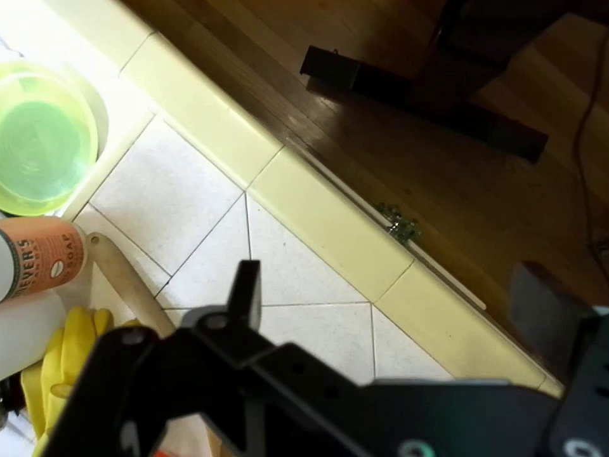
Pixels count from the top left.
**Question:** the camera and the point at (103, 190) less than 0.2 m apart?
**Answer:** nope

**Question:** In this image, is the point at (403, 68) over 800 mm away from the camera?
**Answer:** yep

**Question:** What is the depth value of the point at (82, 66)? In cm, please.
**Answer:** 43.4 cm

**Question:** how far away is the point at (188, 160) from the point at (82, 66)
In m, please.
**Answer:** 0.136 m

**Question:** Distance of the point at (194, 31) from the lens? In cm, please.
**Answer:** 131.8 cm

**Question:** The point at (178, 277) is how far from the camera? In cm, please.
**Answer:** 43.8 cm

